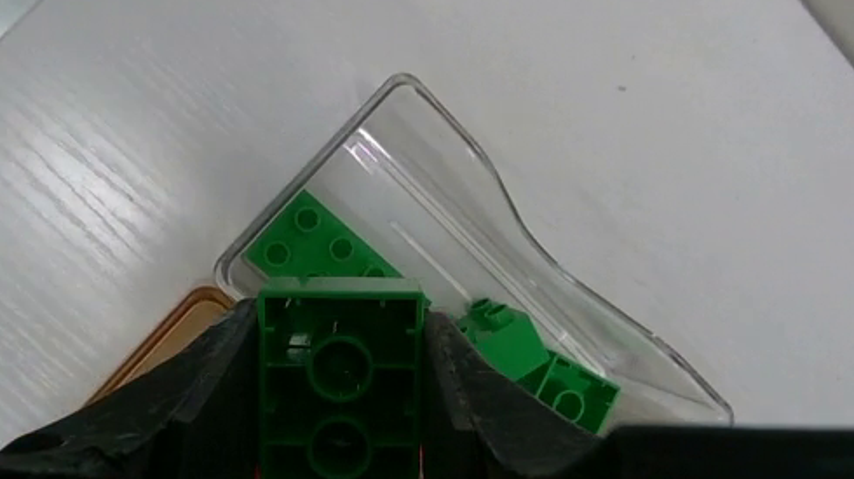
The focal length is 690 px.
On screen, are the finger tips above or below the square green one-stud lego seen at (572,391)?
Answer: Above.
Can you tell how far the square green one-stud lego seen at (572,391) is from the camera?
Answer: About 25.4 cm.
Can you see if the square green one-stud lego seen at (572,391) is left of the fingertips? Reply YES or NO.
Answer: NO.
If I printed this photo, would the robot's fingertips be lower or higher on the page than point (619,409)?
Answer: Higher.
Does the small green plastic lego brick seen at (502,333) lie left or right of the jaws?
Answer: Right.
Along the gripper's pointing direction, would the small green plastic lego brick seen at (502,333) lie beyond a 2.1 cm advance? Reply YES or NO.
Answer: YES.
